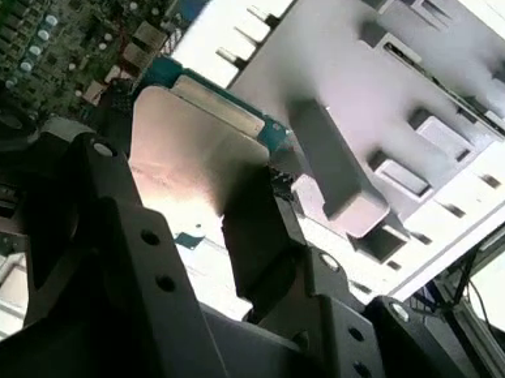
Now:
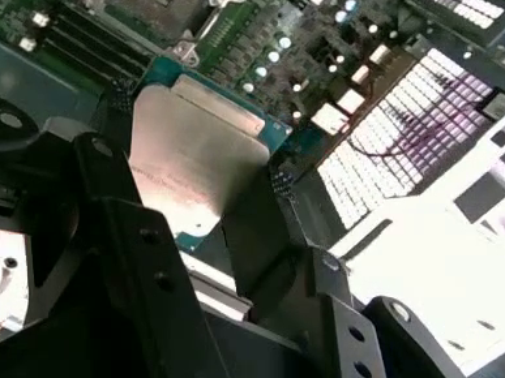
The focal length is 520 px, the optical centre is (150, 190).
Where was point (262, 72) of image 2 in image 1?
[36, 51]
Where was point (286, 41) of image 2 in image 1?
[52, 19]
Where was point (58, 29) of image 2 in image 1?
out of view
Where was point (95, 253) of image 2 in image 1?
on the gripper
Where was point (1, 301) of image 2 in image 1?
out of view
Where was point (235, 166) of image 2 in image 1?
moved
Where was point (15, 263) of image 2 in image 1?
out of view
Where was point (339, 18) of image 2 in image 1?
out of view
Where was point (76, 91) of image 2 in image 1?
out of view
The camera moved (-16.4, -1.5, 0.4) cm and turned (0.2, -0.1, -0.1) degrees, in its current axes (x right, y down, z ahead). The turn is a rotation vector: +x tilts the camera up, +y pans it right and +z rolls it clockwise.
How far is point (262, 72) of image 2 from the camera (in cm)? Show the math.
Match in image 1: (36, 51)
Lens distortion: small
With the camera's turn undone = (36, 51) rotated by (-0.2, 0.1, 0.1) degrees = (37, 53)
Shift in x = 37 − 262 = -225 px
Pixels from centre = 37 − 150 = -113 px
Depth = (focal length × move right − pixels from centre × move ahead) ÷ shift = (520 × (-16.4) − (-113) × 0.4) ÷ (-225) = (-8528 − (-45.2)) ÷ (-225) = -8482.8 ÷ (-225) = 37.7 cm
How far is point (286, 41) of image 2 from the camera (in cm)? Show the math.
Match in image 1: (52, 19)
Lens distortion: small
With the camera's turn undone = (52, 19) rotated by (-0.2, 0.1, 0.1) degrees = (53, 21)
Shift in x = 53 − 286 = -233 px
Pixels from centre = 53 − 150 = -97 px
Depth = (focal length × move right − pixels from centre × move ahead) ÷ shift = (520 × (-16.4) − (-97) × 0.4) ÷ (-233) = (-8528 − (-38.8)) ÷ (-233) = -8489.2 ÷ (-233) = 36.4 cm
